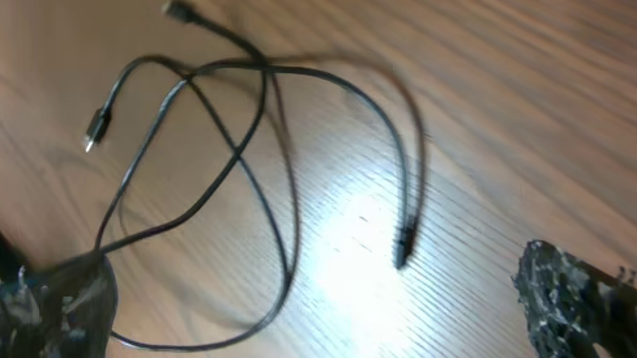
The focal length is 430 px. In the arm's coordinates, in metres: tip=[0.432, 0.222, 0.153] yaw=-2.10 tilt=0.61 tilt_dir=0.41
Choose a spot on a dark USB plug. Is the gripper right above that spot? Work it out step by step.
Dark USB plug: pixel (95, 131)
Where the gripper would land: (450, 179)
Offset right in the picture: about -0.315 m
Offset up in the picture: about 0.014 m
Picture right, in the arm's axes = (cos(yaw), sin(yaw)) = (cos(-2.10), sin(-2.10)) = (-0.505, -0.863)
Picture up, in the arm's axes = (-sin(yaw), cos(yaw)) = (0.863, -0.505)
Move = offset right * picture right + offset up * picture up = -0.315 * (-0.505, -0.863) + 0.014 * (0.863, -0.505) = (0.171, 0.265) m
Goal = tip + move = (0.432, 0.222) + (0.171, 0.265) = (0.603, 0.487) m
Distance to move = sqrt(0.171^2 + 0.265^2) = 0.315 m
Lined up (within 0.02 m)? 0.315 >= 0.02, so no
